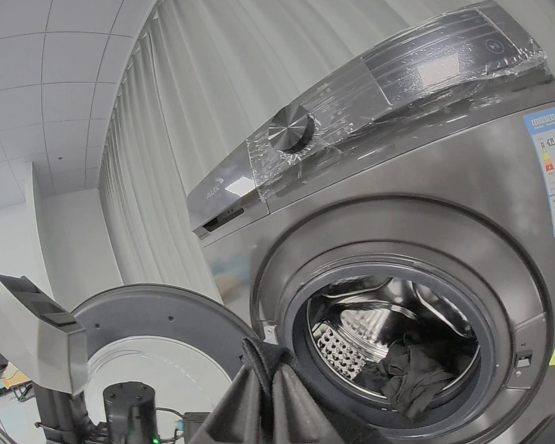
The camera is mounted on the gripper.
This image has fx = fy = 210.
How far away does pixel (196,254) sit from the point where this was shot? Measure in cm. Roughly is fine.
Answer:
122 centimeters or so.
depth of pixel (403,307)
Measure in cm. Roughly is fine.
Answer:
46 centimeters or so.
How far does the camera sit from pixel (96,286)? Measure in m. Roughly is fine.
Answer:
About 2.65 meters from the camera.
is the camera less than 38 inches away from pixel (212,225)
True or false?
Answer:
True
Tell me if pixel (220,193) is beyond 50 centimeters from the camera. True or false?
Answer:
False
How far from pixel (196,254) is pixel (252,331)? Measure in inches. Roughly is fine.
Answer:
39 inches
